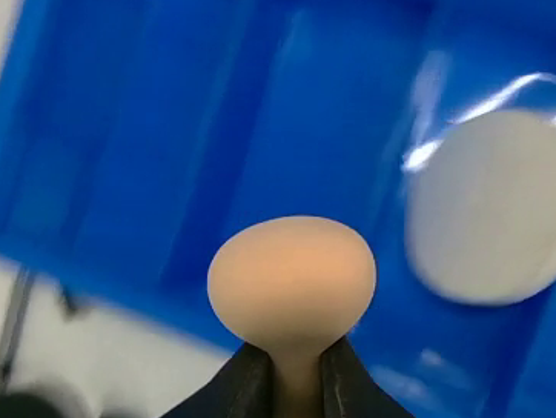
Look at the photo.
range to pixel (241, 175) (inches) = 13
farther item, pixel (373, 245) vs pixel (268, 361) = pixel (373, 245)
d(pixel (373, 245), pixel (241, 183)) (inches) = 3
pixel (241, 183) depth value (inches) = 13
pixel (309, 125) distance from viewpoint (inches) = 13
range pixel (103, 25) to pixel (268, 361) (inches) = 10
